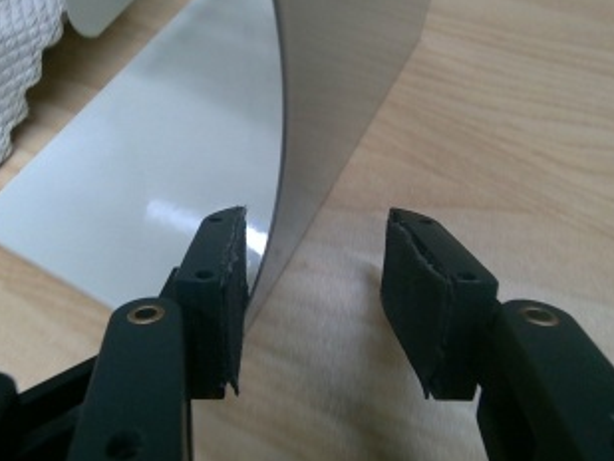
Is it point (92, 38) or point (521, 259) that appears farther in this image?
point (92, 38)

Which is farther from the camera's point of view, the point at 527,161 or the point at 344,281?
the point at 527,161

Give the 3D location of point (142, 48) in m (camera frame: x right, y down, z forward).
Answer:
(-0.062, -0.068, 0.158)

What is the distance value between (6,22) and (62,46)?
1.43 inches

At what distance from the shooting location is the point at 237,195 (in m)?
0.12

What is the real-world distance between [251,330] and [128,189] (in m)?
0.06

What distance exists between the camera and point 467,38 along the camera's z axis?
0.16 metres

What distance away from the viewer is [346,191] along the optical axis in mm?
128

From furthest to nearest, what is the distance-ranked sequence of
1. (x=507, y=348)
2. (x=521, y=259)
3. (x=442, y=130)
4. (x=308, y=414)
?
(x=442, y=130), (x=521, y=259), (x=308, y=414), (x=507, y=348)

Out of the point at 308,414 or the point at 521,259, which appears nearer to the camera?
the point at 308,414

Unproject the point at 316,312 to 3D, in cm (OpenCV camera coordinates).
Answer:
(0.2, 2.1, 11.0)

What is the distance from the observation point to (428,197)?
0.13m

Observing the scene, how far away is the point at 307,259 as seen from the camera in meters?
0.12

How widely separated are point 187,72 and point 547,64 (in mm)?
128

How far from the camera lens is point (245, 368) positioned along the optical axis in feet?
0.34

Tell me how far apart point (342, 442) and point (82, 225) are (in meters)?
0.09

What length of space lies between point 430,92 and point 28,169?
133 millimetres

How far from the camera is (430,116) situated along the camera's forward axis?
144 millimetres

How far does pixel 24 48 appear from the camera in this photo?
127 mm

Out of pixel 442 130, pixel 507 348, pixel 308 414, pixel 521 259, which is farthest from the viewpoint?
pixel 442 130

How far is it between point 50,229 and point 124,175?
0.03 meters

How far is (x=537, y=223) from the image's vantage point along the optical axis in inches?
4.91

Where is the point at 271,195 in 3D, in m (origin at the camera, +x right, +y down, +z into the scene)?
(-0.010, -0.010, 0.120)
